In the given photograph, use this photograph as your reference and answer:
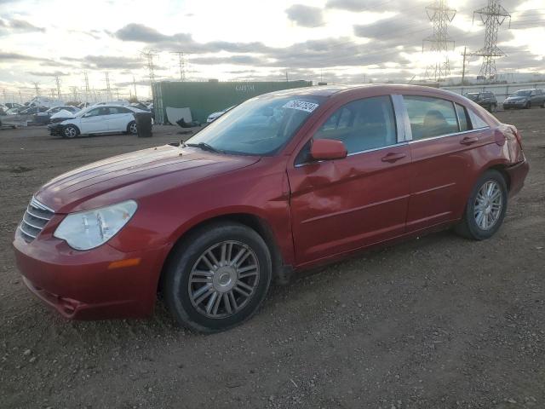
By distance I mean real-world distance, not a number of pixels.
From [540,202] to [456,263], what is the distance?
2771 millimetres

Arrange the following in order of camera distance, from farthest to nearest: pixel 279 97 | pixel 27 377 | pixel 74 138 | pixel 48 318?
pixel 74 138 > pixel 279 97 > pixel 48 318 > pixel 27 377

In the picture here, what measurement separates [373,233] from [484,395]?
160 cm

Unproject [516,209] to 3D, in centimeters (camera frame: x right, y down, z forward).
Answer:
(314, 6, 589)

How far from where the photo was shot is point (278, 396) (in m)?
2.54

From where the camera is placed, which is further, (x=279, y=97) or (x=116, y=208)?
(x=279, y=97)

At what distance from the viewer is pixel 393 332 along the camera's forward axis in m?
3.14

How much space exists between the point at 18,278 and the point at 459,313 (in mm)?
3708

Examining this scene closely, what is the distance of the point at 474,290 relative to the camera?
12.2 feet

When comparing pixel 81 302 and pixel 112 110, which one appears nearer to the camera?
pixel 81 302

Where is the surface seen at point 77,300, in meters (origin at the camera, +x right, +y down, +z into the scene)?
(-1.18, 0.58, 2.75)

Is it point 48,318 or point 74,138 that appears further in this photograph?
point 74,138

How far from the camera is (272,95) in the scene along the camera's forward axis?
4.36 meters

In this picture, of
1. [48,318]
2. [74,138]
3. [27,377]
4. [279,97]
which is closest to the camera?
[27,377]

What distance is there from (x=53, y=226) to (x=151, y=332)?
0.97 m

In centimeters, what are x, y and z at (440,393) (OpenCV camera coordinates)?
(93, 104, 252)

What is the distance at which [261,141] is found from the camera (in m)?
3.63

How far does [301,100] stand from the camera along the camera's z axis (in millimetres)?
3846

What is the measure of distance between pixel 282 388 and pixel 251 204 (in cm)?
118

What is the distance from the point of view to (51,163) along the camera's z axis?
38.8 feet

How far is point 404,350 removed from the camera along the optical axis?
2924 mm

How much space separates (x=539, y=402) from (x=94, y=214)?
2706 mm

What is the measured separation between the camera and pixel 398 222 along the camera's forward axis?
13.1 feet
